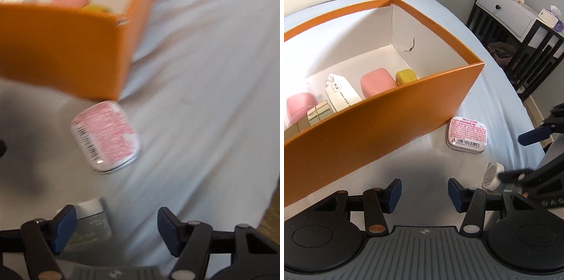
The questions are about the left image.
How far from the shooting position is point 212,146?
0.737ft

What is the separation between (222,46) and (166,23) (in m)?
0.077

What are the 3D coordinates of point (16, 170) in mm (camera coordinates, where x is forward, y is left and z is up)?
(187, 114, -27)

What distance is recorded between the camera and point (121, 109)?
0.217 meters

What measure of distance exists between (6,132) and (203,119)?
0.199m

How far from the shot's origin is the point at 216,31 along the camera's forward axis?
0.890 ft

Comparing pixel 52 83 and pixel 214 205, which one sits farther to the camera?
pixel 214 205

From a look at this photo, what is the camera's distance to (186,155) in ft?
0.710

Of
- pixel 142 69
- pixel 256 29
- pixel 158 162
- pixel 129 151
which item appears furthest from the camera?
pixel 256 29

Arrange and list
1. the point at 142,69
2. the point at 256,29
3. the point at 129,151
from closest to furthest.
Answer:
the point at 129,151 → the point at 142,69 → the point at 256,29

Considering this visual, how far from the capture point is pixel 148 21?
0.838 feet

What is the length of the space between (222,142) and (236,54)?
5.04 inches

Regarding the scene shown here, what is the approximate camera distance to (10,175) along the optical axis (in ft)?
0.606

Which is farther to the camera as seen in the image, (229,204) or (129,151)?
(229,204)

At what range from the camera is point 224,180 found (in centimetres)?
21.9

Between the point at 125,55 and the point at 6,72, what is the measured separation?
0.121 meters

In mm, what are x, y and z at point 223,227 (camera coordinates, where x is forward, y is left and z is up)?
(206, -86, -86)

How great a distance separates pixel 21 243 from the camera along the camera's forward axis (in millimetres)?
76

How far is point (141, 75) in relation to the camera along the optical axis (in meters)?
0.231

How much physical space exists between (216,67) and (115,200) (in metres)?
0.190

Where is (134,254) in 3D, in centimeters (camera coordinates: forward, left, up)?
(18.5, 0.4, -10.2)

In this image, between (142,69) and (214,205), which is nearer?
(214,205)

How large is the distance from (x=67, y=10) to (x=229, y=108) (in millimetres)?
199
